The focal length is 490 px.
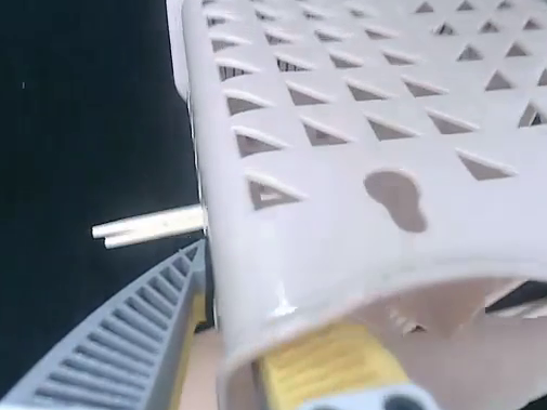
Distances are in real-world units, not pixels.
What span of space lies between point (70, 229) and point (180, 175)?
59 millimetres

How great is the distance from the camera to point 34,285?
0.787 ft

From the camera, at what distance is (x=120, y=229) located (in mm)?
242

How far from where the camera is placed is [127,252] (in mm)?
244

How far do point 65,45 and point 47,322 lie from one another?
0.135m

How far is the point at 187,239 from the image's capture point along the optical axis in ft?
0.812

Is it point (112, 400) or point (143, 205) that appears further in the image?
point (143, 205)

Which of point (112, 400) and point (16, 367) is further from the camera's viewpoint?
point (16, 367)

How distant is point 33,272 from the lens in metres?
0.239

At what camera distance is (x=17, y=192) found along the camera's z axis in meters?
0.235

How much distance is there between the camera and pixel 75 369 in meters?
0.091

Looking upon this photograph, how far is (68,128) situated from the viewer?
23.5 centimetres

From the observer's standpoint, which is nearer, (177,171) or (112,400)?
(112,400)

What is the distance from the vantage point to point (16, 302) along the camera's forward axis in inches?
9.44

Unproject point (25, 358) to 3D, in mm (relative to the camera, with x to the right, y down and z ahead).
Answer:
(-122, 75, 245)

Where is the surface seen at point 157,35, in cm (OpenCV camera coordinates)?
(-5.6, -8.3, 23.5)

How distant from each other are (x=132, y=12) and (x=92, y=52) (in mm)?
27

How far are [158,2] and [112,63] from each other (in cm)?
3.7

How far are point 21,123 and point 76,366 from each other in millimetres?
178

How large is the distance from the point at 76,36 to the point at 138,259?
0.112 m

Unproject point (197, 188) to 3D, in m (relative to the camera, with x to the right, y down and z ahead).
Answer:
(-0.038, -0.008, 0.245)
